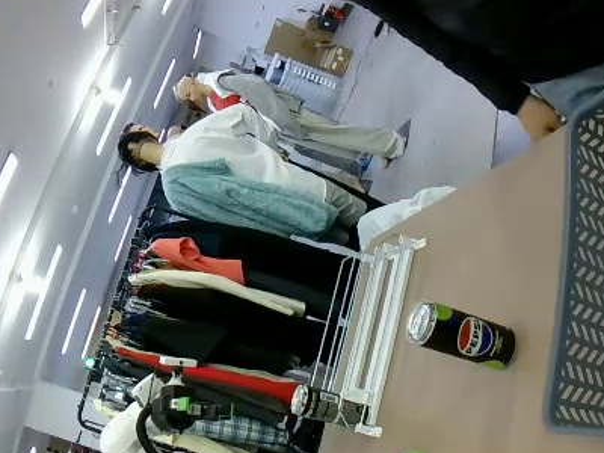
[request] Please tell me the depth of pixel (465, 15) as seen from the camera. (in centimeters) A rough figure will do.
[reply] It's roughly 67 cm from the lens.
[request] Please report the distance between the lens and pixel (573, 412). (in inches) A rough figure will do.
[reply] About 16 in from the camera.
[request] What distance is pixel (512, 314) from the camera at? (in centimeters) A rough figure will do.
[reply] 64 cm from the camera.
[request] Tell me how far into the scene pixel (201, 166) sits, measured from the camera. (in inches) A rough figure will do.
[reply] Somewhere near 73 in.
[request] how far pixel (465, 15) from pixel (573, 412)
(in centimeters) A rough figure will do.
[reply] Best guess: 50 cm.
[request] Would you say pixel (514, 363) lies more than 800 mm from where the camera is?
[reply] No.
